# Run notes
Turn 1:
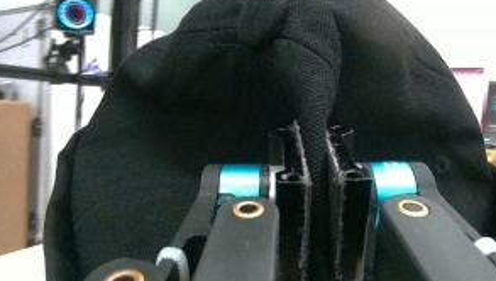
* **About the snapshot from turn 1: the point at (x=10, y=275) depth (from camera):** 0.59m
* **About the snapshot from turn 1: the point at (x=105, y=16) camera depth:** 1.34m
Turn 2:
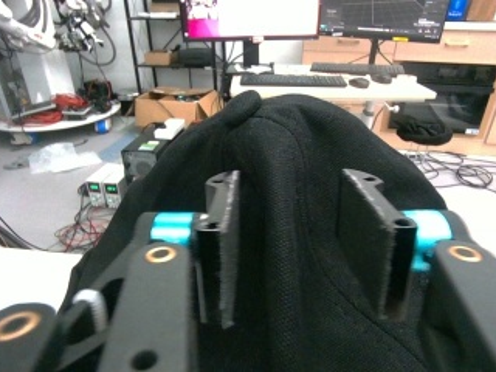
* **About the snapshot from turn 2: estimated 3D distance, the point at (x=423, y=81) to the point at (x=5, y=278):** 2.50m
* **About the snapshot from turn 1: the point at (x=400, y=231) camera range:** 0.06m
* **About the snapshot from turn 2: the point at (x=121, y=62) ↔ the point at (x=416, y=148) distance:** 2.60m
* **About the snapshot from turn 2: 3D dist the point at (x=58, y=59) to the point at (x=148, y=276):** 3.14m
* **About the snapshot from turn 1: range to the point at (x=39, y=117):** 1.94m
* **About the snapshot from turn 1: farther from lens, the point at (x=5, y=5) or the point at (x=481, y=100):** The point at (x=5, y=5)
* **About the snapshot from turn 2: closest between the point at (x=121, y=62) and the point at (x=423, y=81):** The point at (x=423, y=81)
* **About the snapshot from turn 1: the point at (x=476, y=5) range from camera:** 2.38m
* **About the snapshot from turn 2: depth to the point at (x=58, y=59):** 2.65m
